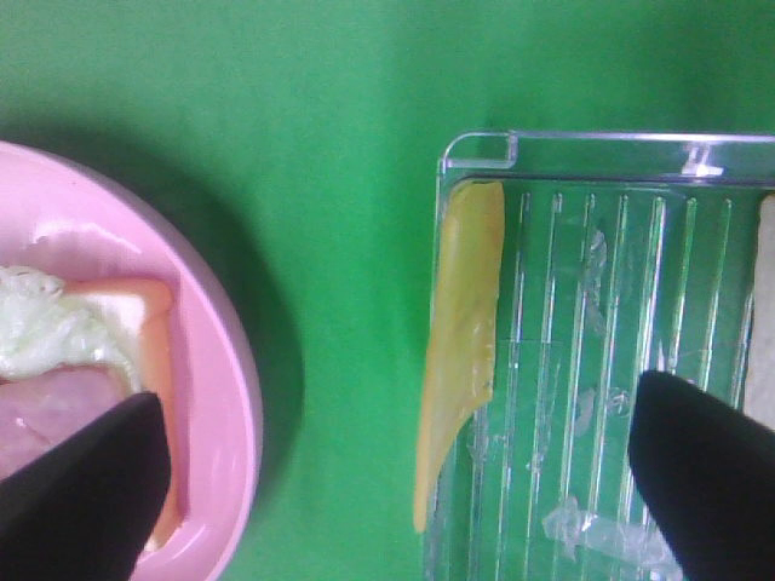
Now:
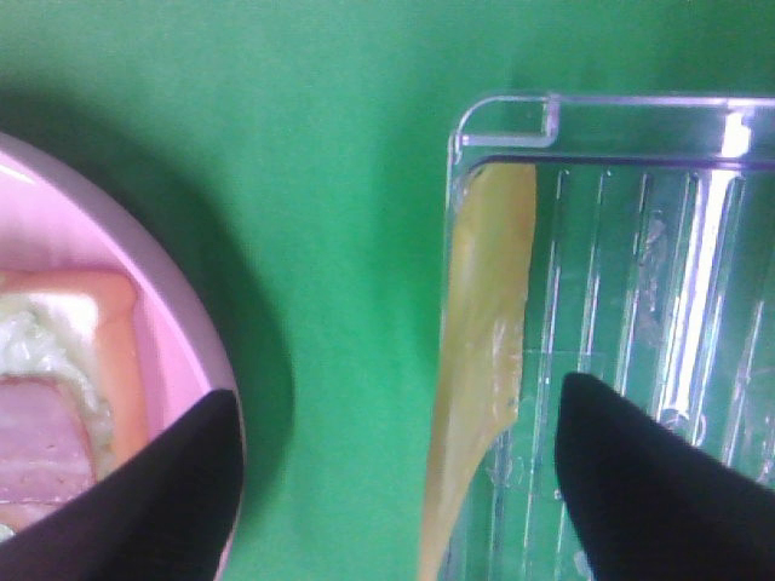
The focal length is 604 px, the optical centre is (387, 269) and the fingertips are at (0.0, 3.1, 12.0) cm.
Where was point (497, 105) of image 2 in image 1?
[471, 139]
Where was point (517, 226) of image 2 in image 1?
[490, 235]
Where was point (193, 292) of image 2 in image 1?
[225, 292]
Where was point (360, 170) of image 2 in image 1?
[363, 192]
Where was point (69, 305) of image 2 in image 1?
[120, 304]
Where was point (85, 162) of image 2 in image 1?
[142, 188]
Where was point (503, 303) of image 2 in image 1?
[479, 299]
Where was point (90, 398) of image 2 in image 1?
[134, 381]
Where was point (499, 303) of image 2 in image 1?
[476, 299]
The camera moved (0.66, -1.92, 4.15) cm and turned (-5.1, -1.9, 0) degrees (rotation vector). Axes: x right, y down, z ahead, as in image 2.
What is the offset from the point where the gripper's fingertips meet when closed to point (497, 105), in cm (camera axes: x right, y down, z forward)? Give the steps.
In image 1: (471, 139)
Lens distortion: small, but there's too little parallax to triangulate reliably
Depth by eye ~ 17.1 cm
Right of the camera = (x - centre x) * depth / focal length = (497 - 387) * 17.1 / 604 = 3.1 cm
Down from the camera = (y - centre y) * depth / focal length = (105 - 269) * 17.1 / 604 = -4.6 cm
Offset = (right, down, depth) - fingertips = (3.1, -4.6, 17.1) - (0.0, 3.1, 12.0) = (3.1, -7.7, 5.1) cm
Between the fingers? no
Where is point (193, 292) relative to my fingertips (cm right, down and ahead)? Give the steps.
In image 1: (225, 292)
Lens distortion: small
Without the rotation = (225, 292) rotated by (5.1, 1.9, 0) degrees = (246, 238)
Disparity in y = 238 - 292 = -54 px
Pixels from centre = 238 - 269 = -31 px
Depth = (focal length * move down - pixels from centre * move ahead) / disparity = (604 * (-1.92) - (-31) * 4.15) / (-54) = (-1159.68 - (-128.65)) / (-54) = -1031.03 / (-54) = 19.1 cm
Right of the camera = (x - centre x) * depth / focal length = (193 - 387) * 19.1 / 604 = -6.1 cm
Down from the camera = (y - centre y) * depth / focal length = (292 - 269) * 19.1 / 604 = 0.7 cm
Offset = (right, down, depth) - fingertips = (-6.1, 0.7, 19.1) - (0.0, 3.1, 12.0) = (-6.1, -2.4, 7.1) cm
Between the fingers? no
